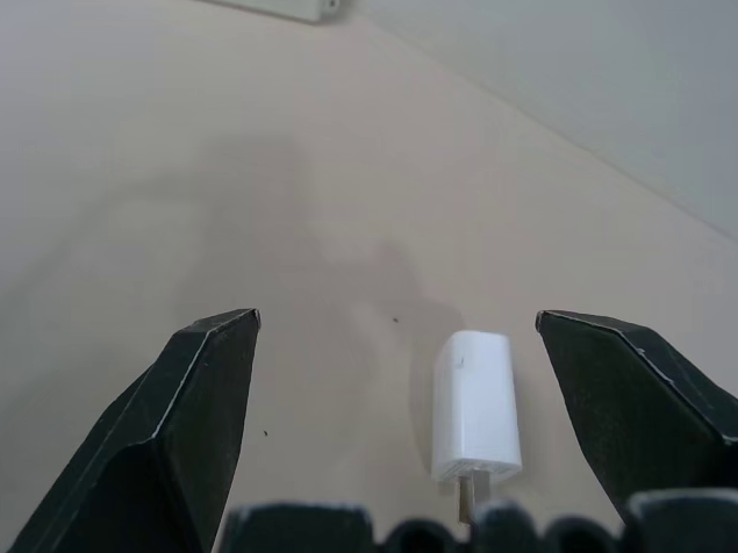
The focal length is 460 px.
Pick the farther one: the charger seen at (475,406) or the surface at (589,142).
surface at (589,142)
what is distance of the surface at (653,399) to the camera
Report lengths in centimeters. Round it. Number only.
7
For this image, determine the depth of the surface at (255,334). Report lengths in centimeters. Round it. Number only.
10
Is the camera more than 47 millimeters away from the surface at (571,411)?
Yes
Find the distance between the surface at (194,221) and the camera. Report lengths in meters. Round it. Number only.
0.22
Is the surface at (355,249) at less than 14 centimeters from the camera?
No
